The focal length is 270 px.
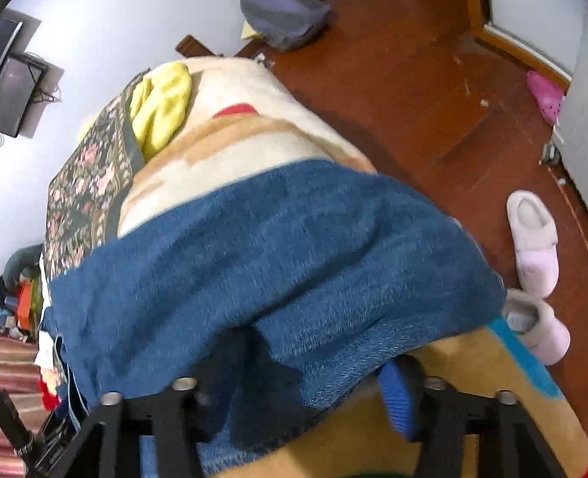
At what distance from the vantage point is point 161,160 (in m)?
0.23

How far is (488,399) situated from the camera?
0.06 m

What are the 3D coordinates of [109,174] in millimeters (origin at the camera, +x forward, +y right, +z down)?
(320, -279, -103)

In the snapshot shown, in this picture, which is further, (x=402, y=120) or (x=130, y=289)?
(x=402, y=120)

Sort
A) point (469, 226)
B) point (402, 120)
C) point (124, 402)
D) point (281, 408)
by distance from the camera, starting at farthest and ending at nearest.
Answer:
point (402, 120) → point (469, 226) → point (281, 408) → point (124, 402)

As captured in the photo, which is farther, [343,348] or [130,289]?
[130,289]

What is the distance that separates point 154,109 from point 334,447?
40.5 cm

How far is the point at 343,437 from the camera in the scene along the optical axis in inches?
3.38

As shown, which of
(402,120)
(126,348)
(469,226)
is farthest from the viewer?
(402,120)

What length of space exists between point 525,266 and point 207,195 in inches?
24.99

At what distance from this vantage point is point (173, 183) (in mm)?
174

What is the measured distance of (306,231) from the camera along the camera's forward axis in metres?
0.12

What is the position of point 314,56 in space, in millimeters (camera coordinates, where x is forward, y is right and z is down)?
(963, 76, -813)

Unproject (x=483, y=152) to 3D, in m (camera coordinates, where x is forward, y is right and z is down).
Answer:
(0.550, 0.504, -0.250)

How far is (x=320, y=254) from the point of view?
109mm

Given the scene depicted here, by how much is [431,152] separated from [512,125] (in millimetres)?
287

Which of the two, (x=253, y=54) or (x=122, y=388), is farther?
(x=253, y=54)

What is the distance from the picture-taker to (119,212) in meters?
0.20

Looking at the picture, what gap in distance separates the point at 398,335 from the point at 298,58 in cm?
126.1

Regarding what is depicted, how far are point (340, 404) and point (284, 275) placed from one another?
59mm

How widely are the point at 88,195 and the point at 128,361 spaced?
0.36 m

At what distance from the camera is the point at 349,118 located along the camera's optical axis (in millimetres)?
789

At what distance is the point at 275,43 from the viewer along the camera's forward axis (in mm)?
1042
